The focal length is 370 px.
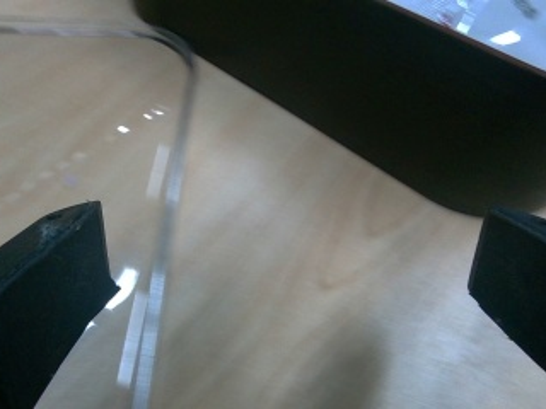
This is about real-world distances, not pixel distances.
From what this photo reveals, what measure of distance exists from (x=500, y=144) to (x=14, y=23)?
0.240 meters

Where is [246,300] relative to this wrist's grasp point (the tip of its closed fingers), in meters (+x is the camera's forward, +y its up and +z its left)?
(0.012, -0.025, 0.013)

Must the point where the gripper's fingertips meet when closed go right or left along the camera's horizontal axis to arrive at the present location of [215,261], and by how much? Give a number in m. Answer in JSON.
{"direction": "left", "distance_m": 0.024}

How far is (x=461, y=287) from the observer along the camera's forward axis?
0.133 meters

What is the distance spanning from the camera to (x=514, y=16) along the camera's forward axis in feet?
0.408

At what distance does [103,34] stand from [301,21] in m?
0.121

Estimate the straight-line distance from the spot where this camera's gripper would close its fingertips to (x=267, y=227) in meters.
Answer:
0.027

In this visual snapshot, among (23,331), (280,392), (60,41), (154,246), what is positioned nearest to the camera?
(23,331)

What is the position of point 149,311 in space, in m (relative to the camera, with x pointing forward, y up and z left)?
(0.121, -0.036, 0.041)

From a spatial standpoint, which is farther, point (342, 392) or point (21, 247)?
point (342, 392)

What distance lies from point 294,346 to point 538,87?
100mm

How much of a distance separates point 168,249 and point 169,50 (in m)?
0.112

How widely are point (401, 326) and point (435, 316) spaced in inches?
0.50

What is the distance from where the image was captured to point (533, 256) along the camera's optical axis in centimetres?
7.2

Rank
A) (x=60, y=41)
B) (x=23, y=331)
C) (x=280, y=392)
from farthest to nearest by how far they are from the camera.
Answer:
(x=60, y=41) → (x=280, y=392) → (x=23, y=331)

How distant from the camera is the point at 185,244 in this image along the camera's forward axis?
0.441 feet

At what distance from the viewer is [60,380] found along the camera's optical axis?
0.357 ft

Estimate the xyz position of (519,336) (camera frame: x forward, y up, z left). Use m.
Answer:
(0.075, -0.026, -0.048)

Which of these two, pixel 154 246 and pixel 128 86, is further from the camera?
pixel 128 86

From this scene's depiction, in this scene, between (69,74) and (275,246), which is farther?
(69,74)

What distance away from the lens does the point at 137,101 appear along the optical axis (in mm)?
169

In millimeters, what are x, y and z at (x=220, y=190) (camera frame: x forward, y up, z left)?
(147, 6, 21)

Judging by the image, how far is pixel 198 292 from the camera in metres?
0.126

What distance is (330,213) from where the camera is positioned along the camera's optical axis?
0.145m

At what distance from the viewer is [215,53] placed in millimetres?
177

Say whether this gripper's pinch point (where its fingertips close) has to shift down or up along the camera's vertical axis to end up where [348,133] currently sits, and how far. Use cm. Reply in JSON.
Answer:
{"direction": "up", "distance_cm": 3.7}

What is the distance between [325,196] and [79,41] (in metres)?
0.154
